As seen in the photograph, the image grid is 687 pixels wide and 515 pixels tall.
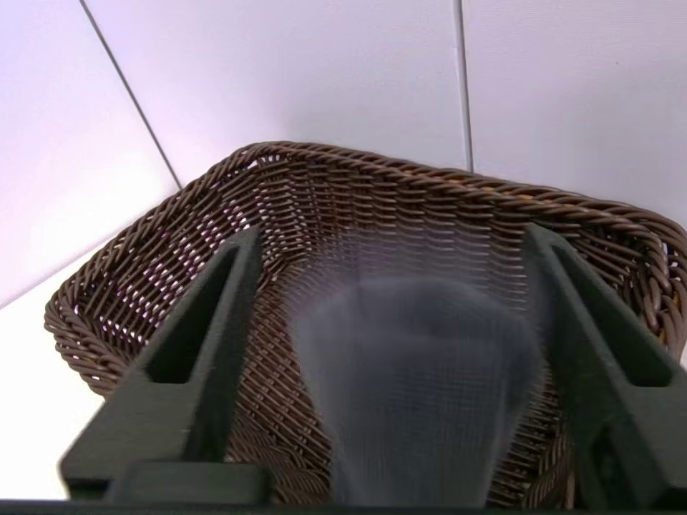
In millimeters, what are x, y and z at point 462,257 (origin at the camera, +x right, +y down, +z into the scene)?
(71, 0, 275)

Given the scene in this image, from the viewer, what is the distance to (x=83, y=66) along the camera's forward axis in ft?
1.521

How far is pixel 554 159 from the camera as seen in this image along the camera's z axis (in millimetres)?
225

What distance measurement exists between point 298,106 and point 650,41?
0.219m

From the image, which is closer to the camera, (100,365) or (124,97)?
(100,365)

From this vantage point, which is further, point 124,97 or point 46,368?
point 124,97

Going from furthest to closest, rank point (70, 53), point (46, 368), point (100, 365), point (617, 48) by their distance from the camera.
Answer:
point (70, 53) > point (46, 368) > point (100, 365) > point (617, 48)

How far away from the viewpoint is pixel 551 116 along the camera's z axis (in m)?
0.212

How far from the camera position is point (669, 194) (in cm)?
19.8

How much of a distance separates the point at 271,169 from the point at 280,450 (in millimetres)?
200

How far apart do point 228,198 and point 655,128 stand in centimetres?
26.7

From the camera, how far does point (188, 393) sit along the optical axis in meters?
0.075

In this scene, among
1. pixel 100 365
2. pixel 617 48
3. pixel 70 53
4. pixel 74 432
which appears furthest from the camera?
pixel 70 53

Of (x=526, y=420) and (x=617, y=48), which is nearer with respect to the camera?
(x=617, y=48)

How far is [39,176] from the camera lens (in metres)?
0.460

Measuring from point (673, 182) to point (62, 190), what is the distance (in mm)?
517

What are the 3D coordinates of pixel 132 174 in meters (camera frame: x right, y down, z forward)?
(-0.238, -0.094, 0.526)

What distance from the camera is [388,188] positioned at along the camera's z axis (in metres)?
0.290

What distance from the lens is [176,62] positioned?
40.6cm

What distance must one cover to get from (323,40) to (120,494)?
273 millimetres

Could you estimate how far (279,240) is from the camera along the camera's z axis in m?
0.376

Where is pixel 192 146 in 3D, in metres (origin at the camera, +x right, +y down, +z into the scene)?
(-0.158, -0.116, 0.487)

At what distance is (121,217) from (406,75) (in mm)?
403
